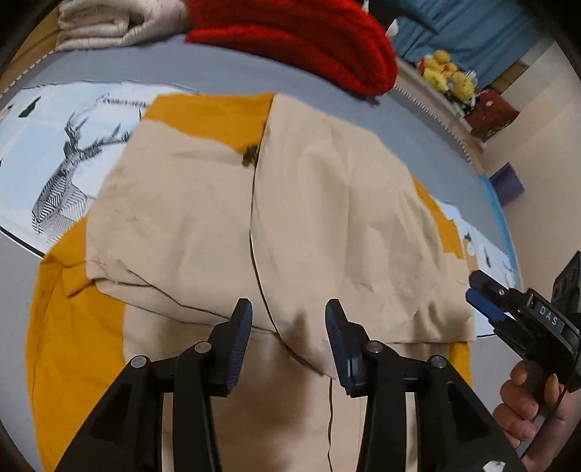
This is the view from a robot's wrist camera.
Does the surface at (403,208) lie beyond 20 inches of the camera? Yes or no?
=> no
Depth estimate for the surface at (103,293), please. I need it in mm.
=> around 133 millimeters
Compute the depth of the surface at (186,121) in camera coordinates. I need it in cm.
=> around 20.6 centimeters
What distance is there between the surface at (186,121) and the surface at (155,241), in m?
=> around 0.150 meters
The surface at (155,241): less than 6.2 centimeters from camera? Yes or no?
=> no
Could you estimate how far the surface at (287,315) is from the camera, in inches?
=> around 7.0 inches
